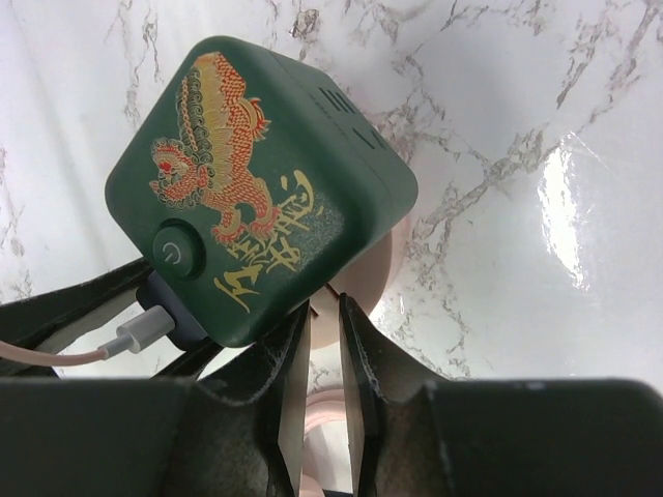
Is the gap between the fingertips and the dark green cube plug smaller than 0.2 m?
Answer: Yep
